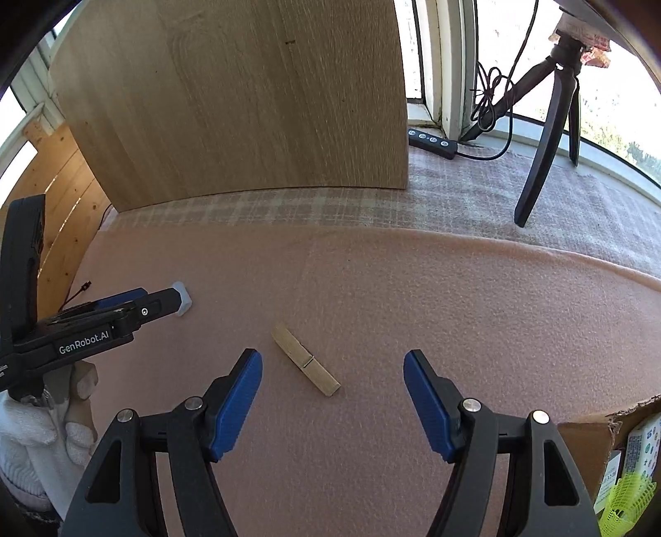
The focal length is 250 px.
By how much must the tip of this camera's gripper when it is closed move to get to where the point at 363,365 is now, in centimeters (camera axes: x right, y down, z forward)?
(2.0, 1.6, 3.4)

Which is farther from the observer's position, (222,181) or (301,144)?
(222,181)

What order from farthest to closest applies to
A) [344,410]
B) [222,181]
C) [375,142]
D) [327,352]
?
[222,181], [375,142], [327,352], [344,410]

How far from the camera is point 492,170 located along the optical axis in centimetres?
21.6

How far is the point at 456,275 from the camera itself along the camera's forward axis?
0.17m

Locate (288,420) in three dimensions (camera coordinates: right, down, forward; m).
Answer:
(-0.029, 0.092, 0.156)

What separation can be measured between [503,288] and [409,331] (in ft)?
0.27

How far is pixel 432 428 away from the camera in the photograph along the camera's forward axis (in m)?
0.07

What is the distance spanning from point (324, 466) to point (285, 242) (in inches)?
7.21

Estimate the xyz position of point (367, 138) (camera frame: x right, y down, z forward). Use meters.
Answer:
(0.031, -0.128, 0.192)

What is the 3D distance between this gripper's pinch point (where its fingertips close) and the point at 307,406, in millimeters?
56

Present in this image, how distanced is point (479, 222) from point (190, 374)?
285 mm

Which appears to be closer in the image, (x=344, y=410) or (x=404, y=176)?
(x=344, y=410)

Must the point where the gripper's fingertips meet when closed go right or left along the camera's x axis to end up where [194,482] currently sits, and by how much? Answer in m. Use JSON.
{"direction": "left", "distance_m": 0.034}

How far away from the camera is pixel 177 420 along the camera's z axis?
0.06 metres

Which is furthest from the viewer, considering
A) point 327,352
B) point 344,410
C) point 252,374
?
point 327,352

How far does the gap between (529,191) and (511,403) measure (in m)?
0.17

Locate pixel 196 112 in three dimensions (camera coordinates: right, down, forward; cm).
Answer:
(-14.3, -18.4, 19.3)

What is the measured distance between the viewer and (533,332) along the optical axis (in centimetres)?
14.1

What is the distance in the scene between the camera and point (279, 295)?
20.1 centimetres

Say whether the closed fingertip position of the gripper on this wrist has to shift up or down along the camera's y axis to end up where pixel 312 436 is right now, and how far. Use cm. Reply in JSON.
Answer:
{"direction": "down", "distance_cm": 6.3}

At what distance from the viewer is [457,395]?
0.08 m

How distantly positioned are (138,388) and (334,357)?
21.0cm

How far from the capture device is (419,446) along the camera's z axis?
131mm

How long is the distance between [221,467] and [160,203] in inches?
15.08

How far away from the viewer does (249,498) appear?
13.2cm

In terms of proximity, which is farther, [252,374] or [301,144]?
[301,144]
